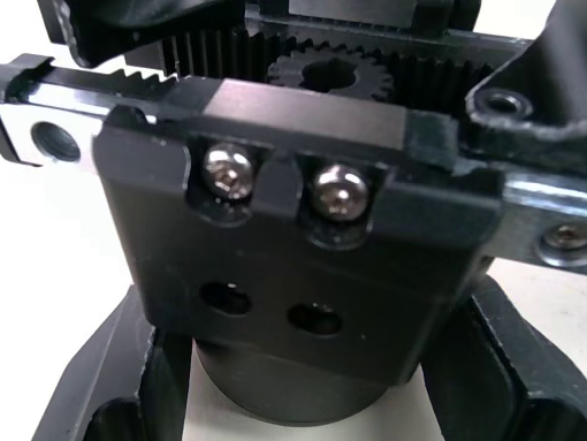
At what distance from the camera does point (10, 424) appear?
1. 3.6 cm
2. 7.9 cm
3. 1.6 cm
2
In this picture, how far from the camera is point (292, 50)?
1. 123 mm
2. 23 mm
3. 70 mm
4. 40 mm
3
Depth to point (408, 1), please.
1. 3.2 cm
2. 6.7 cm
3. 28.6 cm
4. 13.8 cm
2
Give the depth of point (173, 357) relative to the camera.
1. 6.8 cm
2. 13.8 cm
1
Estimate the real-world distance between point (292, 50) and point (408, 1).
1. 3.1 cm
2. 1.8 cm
2
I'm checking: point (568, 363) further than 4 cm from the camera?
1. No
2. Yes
2
